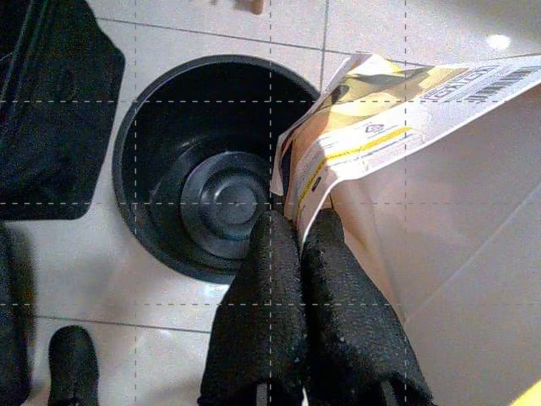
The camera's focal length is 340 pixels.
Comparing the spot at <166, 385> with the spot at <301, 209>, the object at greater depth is the spot at <166, 385>.
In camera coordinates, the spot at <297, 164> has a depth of 102 millimeters.
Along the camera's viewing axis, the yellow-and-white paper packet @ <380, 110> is 106 millimeters out.
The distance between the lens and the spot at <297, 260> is 69 millimeters.
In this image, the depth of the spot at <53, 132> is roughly 431 millimeters.
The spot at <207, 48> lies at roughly 647 millimeters from the camera.
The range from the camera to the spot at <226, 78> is 391 millimeters.
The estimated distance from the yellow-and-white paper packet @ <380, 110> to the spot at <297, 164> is 32 millimeters.
